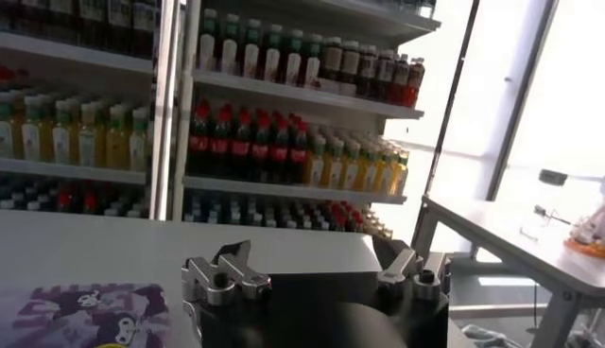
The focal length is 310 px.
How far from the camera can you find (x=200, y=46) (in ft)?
3.352

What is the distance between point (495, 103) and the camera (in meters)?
2.108

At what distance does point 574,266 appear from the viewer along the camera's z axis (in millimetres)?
712

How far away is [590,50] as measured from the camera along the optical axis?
216.4cm

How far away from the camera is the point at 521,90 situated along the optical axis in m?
2.082

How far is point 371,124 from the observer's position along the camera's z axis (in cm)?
161.3

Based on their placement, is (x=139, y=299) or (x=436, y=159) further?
(x=436, y=159)

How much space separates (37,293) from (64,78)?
1.227 meters

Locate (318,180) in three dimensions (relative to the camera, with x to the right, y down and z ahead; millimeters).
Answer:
(48, 18, 1210)

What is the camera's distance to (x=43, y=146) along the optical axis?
0.966 m

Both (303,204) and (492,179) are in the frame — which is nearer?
(303,204)

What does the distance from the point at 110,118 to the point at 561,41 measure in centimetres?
271.8

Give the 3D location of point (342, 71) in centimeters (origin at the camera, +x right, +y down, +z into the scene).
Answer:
(13.9, -39.2, 116.6)

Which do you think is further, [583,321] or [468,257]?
[468,257]

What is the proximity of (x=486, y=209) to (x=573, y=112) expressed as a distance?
1.888 m

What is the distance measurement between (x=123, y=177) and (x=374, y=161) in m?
0.909

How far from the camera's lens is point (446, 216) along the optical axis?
1.023 meters

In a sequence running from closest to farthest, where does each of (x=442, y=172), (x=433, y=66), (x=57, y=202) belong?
(x=57, y=202)
(x=433, y=66)
(x=442, y=172)

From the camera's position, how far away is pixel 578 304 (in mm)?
664

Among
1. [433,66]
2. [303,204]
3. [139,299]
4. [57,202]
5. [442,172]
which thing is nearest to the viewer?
[139,299]

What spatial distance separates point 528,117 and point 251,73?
6.917 ft

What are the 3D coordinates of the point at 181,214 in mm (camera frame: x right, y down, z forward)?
(-435, 135, 1078)

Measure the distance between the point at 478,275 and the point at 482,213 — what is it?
1.595 m
